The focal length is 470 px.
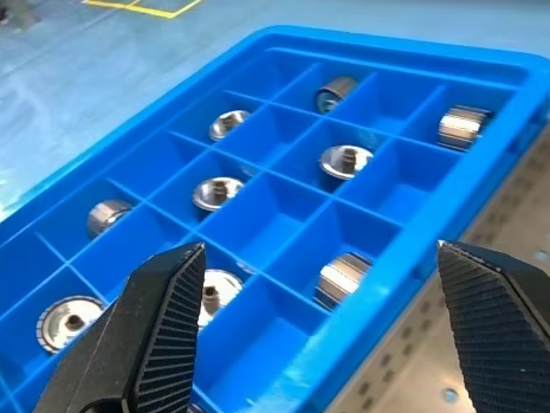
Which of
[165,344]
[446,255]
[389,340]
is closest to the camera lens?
[165,344]

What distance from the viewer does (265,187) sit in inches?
11.41

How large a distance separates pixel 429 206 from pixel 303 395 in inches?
4.03

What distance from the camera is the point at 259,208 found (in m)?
0.29

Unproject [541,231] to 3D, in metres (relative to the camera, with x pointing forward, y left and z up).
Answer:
(0.249, -0.141, -0.013)

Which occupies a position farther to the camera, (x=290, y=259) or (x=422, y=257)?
(x=290, y=259)

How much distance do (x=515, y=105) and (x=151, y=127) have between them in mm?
238

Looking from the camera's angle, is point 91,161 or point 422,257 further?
point 91,161

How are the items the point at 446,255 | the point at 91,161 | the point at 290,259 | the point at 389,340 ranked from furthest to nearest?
the point at 91,161 > the point at 290,259 > the point at 389,340 > the point at 446,255

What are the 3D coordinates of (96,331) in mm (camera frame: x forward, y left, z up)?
(69, 27, -19)

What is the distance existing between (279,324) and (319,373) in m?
0.08

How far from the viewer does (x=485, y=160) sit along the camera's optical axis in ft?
0.74

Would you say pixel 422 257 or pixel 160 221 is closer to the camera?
pixel 422 257

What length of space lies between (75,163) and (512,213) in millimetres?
272

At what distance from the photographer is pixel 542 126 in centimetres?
26.7

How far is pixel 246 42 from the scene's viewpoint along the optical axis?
380mm

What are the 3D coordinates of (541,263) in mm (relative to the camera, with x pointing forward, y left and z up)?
(237, -134, -29)

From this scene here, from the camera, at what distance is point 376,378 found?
18.9 cm

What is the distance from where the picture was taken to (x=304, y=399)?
15.8 cm

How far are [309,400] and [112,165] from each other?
23.0 cm

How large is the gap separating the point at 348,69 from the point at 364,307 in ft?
0.69

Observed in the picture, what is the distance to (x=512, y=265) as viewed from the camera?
83 millimetres

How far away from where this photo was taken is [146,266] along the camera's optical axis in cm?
8.6
